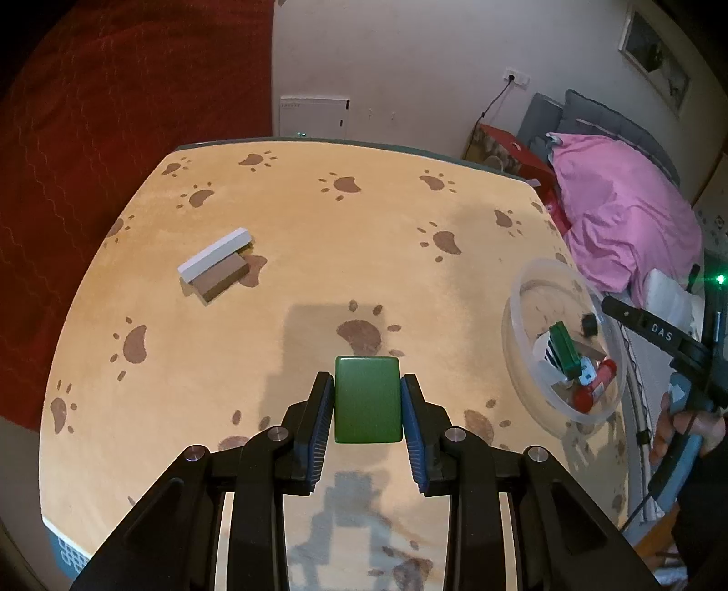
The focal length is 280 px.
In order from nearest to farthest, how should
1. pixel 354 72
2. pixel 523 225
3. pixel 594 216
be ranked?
pixel 523 225 < pixel 594 216 < pixel 354 72

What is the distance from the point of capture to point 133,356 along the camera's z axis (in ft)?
0.711

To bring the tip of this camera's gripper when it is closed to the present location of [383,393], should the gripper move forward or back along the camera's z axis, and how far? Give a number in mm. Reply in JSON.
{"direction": "back", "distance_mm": 23}

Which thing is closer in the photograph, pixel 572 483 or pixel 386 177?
pixel 572 483

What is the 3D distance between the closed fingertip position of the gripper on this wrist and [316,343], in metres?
0.136

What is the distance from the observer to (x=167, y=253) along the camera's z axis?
0.933ft

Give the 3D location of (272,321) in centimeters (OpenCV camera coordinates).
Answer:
(-8.9, 1.2, 26.2)

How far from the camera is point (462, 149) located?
5.019 ft

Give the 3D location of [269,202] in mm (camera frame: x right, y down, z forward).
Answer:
(-130, -143, 346)

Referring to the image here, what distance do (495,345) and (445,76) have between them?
162.6 centimetres

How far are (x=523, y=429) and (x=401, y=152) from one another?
0.481m

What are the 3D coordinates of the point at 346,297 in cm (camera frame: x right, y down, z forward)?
(-1.9, -1.2, 28.8)

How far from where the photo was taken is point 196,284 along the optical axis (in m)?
0.255

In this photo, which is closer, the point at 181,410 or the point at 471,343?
the point at 181,410

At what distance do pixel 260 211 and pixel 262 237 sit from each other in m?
0.049

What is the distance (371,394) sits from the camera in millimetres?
107

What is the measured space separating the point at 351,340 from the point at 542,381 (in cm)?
19.7

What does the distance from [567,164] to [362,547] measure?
1710 millimetres

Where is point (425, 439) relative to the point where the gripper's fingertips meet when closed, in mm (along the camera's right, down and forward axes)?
(18, 4, -56)

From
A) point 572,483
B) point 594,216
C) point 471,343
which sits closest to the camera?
point 572,483

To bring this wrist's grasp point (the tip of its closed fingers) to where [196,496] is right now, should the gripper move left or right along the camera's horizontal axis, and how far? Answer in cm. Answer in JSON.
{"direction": "left", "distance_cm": 4.1}

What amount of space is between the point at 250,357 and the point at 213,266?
110mm

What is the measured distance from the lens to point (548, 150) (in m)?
1.174

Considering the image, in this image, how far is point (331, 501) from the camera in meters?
0.189

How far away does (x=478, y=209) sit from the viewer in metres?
0.406

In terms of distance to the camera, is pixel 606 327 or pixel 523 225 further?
pixel 523 225

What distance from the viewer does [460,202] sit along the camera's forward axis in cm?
40.5
